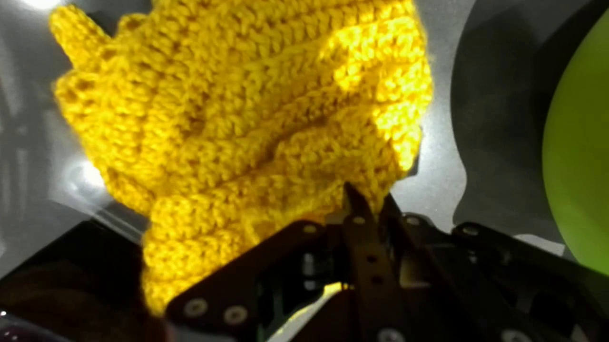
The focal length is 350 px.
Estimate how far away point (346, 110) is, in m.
0.152
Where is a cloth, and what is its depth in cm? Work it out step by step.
Pixel: (247, 109)
Opposite edges: (95, 167), (420, 24)
Size in pixels = sqrt((420 - 95)^2 + (167 - 24)^2) = 355 px
Actual size ≈ 16.3 cm
Depth = focal length * actual size / size in pixels = 350 * 16.3 / 355 = 16.1 cm
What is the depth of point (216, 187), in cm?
15.8
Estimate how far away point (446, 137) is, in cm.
19.6
